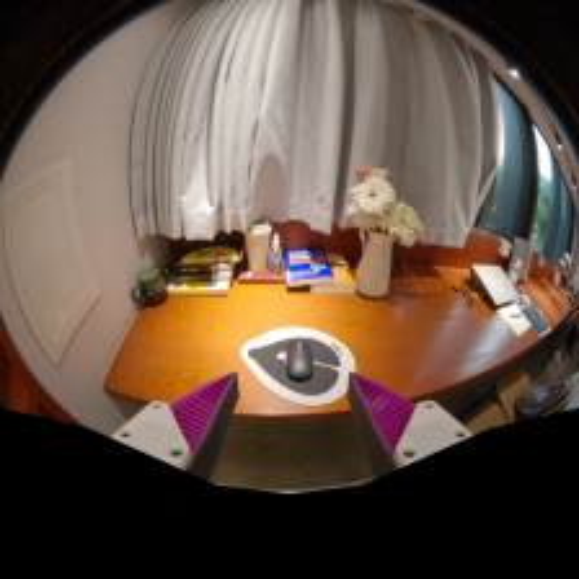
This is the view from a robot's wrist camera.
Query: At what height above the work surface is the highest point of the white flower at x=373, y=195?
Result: around 0.364 m
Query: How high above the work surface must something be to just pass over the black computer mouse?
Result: around 0.030 m
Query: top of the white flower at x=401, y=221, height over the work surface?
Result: around 0.304 m
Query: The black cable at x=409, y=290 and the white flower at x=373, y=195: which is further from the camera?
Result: the black cable
